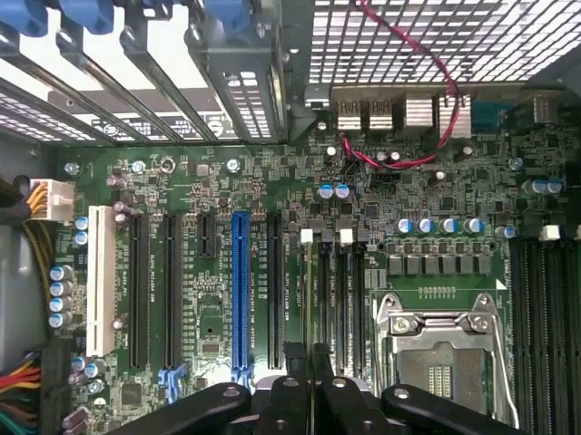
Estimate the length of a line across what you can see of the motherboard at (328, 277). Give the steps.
Actual span ≈ 26.6 cm
Edges: (71, 285), (511, 273)
Span in the image = sqrt((511 - 71)^2 + (285 - 273)^2) = 440 px
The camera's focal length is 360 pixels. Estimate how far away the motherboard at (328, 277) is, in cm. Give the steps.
Distance = focal length * actual span / span in the image = 360 * 26.6 / 440 = 21.8 cm
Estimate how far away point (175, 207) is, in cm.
21.8
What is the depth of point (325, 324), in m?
0.21
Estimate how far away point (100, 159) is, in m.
0.22
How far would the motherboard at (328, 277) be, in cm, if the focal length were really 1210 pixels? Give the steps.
Distance = focal length * actual span / span in the image = 1210 * 26.6 / 440 = 73.2 cm
